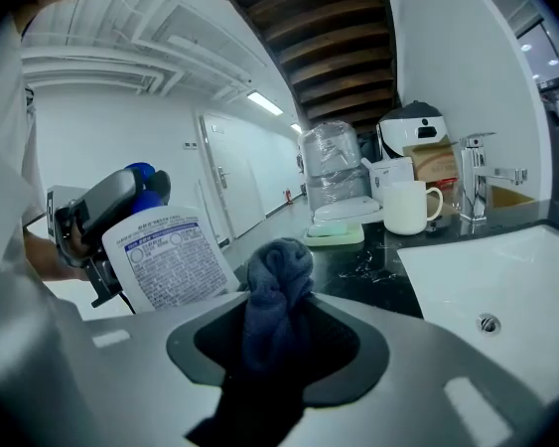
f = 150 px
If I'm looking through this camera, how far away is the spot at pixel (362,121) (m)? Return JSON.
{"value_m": 1.77}

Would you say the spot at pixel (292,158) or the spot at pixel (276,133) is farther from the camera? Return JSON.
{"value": "spot at pixel (292,158)"}

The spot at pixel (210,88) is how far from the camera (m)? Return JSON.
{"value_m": 1.73}

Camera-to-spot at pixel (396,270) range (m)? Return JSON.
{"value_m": 0.17}

